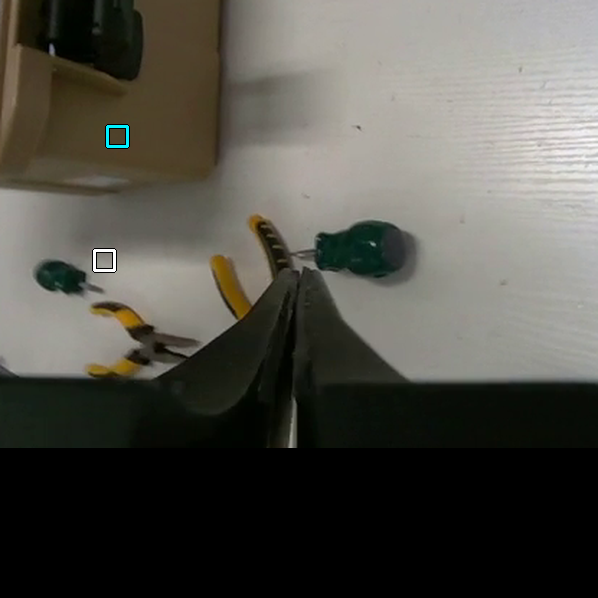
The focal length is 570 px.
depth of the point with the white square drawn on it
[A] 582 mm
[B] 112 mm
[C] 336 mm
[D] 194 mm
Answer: A
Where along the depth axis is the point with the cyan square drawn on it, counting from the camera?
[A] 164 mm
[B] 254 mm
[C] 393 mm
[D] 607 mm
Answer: C
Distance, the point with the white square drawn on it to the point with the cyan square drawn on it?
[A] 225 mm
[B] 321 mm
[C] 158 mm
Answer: A
